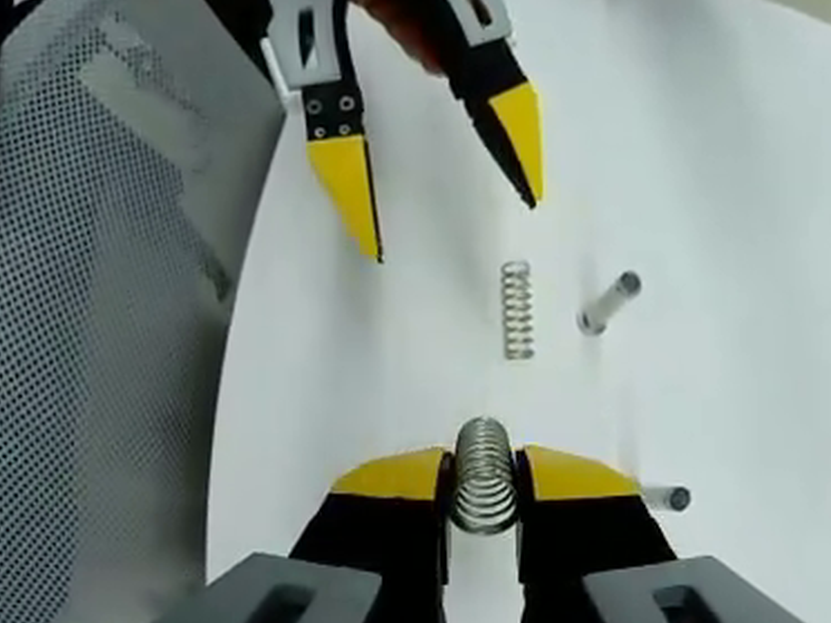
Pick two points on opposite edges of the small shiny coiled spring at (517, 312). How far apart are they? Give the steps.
Real span ≈ 5.5 cm
Edge pixels: (517, 262), (517, 358)
Span in the image = 358 - 262 = 96 px
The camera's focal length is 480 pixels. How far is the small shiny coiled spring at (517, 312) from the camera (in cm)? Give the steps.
Distance from the camera = focal length × real span / span in the image = 480 × 5.5 / 96 = 27.5 cm
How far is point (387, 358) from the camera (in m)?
0.240
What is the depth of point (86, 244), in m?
0.180
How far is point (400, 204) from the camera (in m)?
0.283
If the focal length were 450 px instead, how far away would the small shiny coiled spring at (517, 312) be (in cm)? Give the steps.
Distance from the camera = focal length × real span / span in the image = 450 × 5.5 / 96 = 25.8 cm
